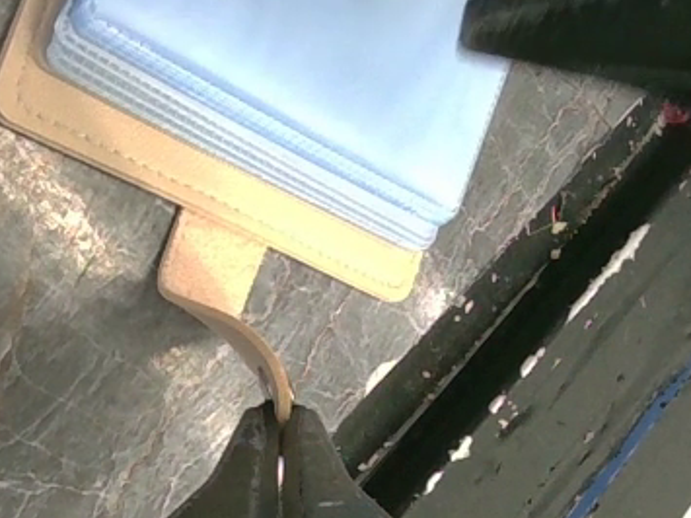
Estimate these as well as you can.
Q: What depth would a depth sensor at the camera report for pixel (577, 199)?
[1] 499 mm
[2] 271 mm
A: 2
Q: Is pixel (261, 211) further back in the scene than pixel (573, 26)?
[1] No
[2] Yes
A: 2
Q: Pixel (213, 232) — depth?
[1] 166 mm
[2] 83 mm
A: 1
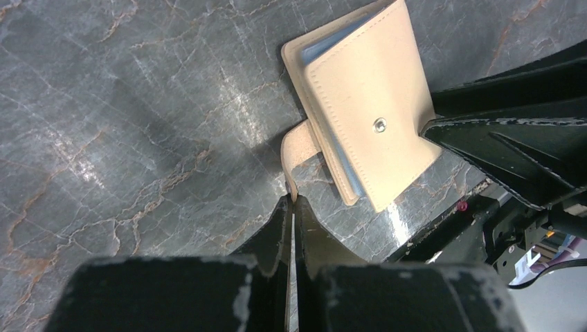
Q: What depth would a depth sensor at the camera report for pixel (72, 110)?
[1] 124 mm
[2] 318 mm
[3] 198 mm
[4] 77 mm
A: 1
Q: Pixel (322, 38) — depth?
[1] 157 mm
[2] 308 mm
A: 1
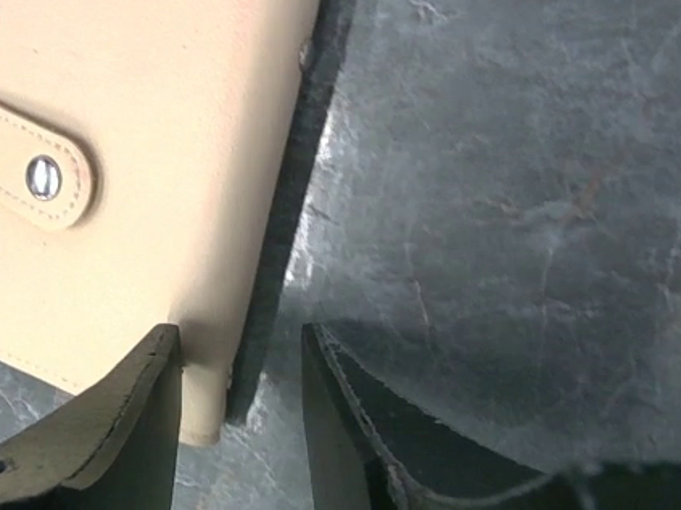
Q: What depth would a depth sensor at the camera report for pixel (234, 153)?
[1] 215 mm
[2] 138 mm
A: 2
Q: Pixel (317, 491) — depth?
[1] 44 mm
[2] 72 mm
[3] 118 mm
A: 3
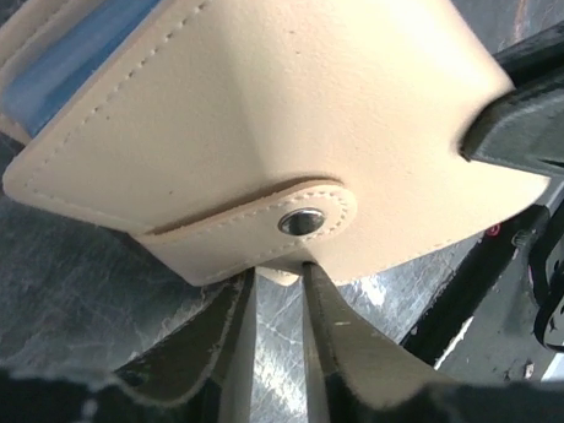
Q: What depth would a depth sensor at the camera report for pixel (86, 160)?
[1] 136 mm
[2] 95 mm
[3] 66 mm
[4] 46 mm
A: 2
Q: Pixel (81, 85) — depth?
[1] 94 mm
[2] 43 mm
[3] 9 mm
[4] 20 mm
A: 1
